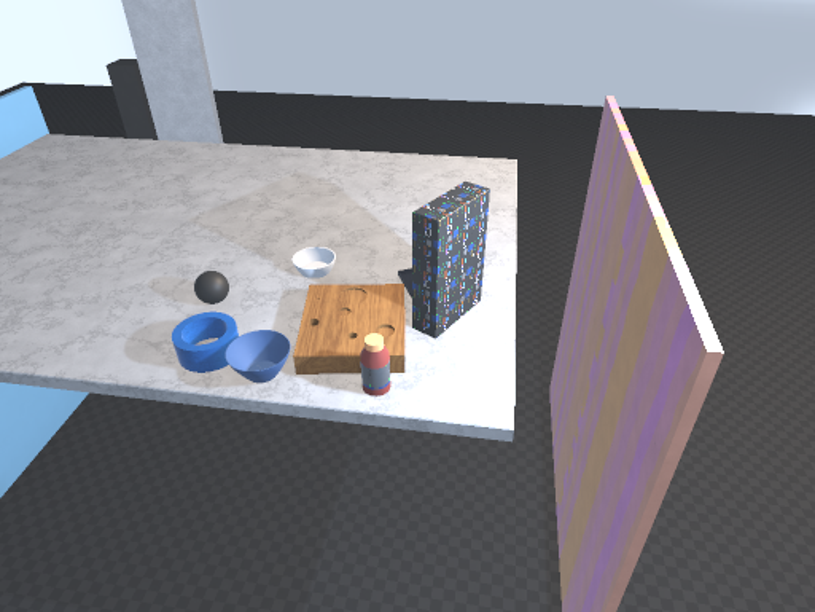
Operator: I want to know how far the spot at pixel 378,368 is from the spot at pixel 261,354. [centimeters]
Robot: 22.8
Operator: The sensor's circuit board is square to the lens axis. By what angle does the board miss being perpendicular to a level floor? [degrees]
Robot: 36
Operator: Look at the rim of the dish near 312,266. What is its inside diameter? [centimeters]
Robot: 8.5
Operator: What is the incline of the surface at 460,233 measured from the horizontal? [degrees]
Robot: 90
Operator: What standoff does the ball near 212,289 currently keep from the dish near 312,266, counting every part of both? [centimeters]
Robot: 13.8
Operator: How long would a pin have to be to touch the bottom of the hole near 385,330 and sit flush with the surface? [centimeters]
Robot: 0.7
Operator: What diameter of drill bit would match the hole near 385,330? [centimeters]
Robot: 3.5
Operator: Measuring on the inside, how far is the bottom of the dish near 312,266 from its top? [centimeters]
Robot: 2.9
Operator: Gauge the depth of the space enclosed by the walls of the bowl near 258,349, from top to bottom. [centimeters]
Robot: 4.8
